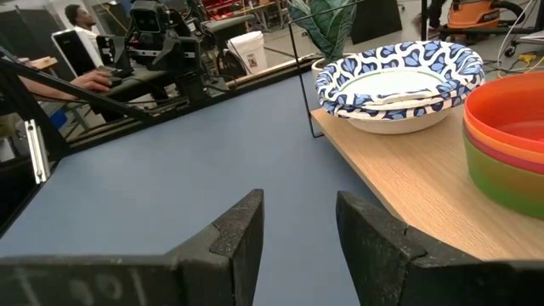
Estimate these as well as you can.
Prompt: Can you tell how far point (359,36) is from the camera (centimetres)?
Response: Point (359,36) sits about 331.0 cm away.

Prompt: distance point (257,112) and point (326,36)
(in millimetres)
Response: Roughly 206 mm in a straight line.

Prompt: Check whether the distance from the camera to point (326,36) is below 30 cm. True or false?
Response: False

